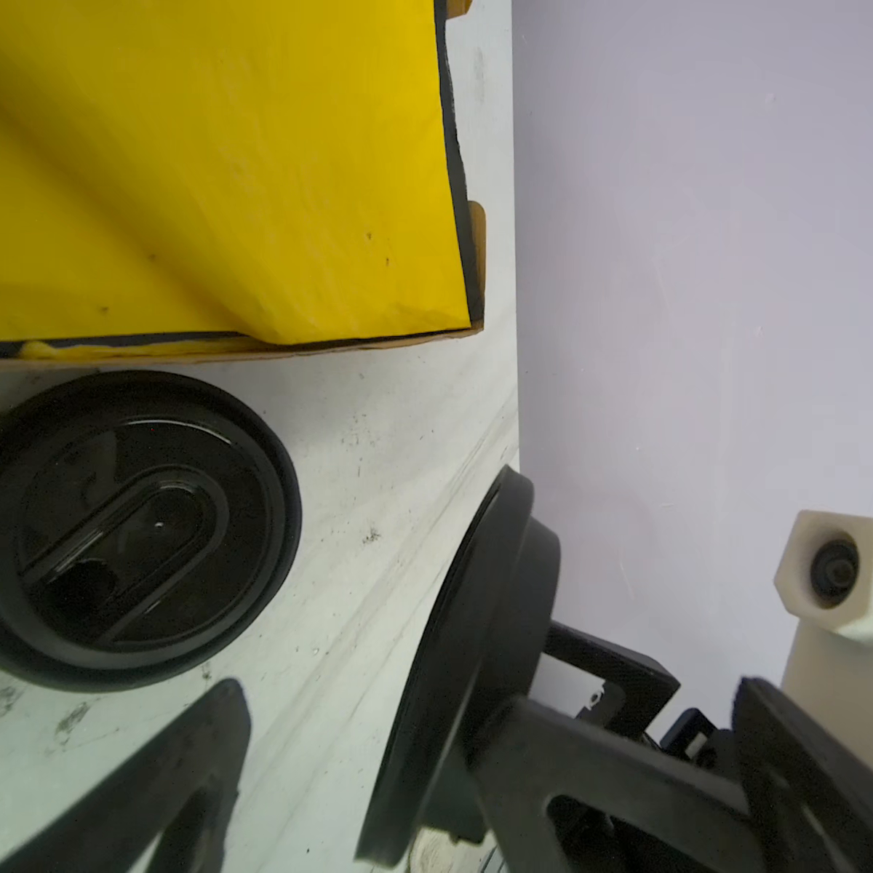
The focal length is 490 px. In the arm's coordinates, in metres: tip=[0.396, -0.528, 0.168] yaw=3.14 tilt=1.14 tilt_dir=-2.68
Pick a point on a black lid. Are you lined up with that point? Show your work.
Black lid: pixel (118, 516)
Where the gripper would land, going straight down: (492, 713)
Gap right in the image ≈ -0.008 m
Gap up in the image ≈ 0.027 m
Image right, in the arm's axes = (cos(yaw), sin(yaw)) = (cos(3.14), sin(3.14)) = (-1.000, 0.002)
Image up, in the arm's axes = (-sin(yaw), cos(yaw)) = (-0.002, -1.000)
Move = gap right × image right + gap up × image up = -0.008 × (-1.000, 0.002) + 0.027 × (-0.002, -1.000) = (0.008, -0.027) m
New position = tip + move = (0.396, -0.528) + (0.008, -0.027) = (0.404, -0.555) m
Length of the move = √(0.008² + (-0.027)²) = 0.028 m
Lined up (within 0.02 m)? 0.028 ≥ 0.02, so no
